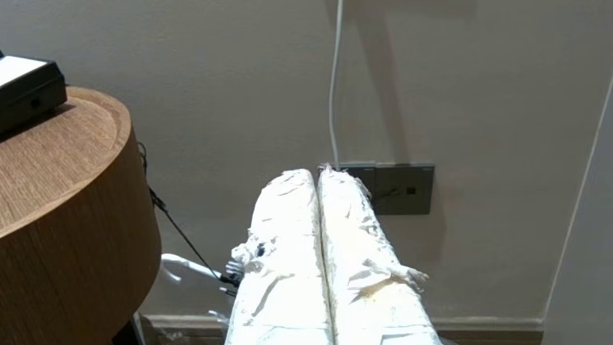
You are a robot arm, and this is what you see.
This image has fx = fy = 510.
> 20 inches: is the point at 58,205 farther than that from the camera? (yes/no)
No
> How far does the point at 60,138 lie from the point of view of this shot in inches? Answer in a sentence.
The photo places the point at 60,138 at a depth of 20.2 inches.
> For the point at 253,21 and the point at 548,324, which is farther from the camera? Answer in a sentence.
Seen from the camera, of the point at 253,21 and the point at 548,324 the further one is the point at 548,324.
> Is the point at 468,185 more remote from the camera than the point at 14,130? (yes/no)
Yes
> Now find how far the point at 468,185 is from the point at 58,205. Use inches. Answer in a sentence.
The straight-line distance between the point at 58,205 and the point at 468,185 is 23.7 inches.
